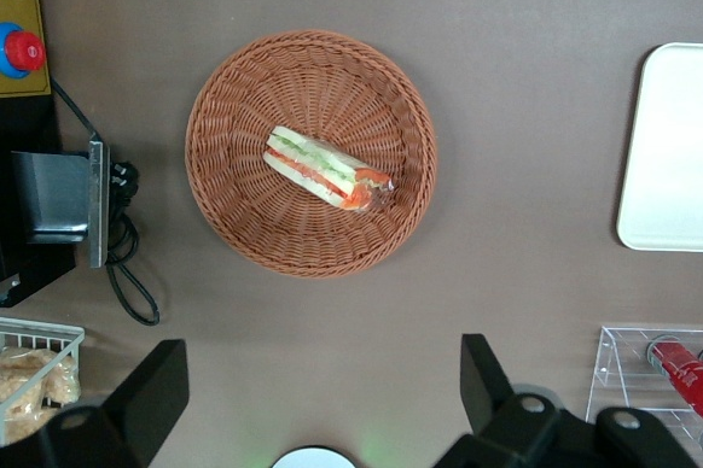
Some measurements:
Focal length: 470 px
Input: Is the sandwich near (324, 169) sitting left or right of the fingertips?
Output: The sandwich near (324, 169)? left.
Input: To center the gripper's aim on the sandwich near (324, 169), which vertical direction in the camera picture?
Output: Camera frame says up.
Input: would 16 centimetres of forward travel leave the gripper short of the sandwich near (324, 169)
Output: Yes
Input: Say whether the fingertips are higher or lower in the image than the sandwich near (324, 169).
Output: In the image, the fingertips appear lower than the sandwich near (324, 169).
